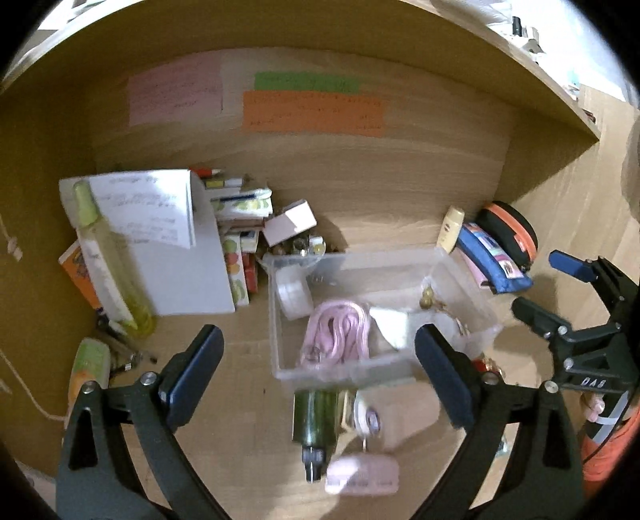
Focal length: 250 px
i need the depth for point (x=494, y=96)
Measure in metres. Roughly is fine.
The camera is 0.31 m from point (x=494, y=96).
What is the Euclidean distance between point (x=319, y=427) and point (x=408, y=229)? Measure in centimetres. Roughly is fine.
About 39 cm apart.
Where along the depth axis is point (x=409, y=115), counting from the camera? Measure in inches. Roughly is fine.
Roughly 13 in from the viewpoint.
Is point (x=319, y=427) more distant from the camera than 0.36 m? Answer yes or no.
No
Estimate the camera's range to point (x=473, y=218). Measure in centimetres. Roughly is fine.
Depth: 48 cm.
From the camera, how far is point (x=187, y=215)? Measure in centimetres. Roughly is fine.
I'd say 18 cm.
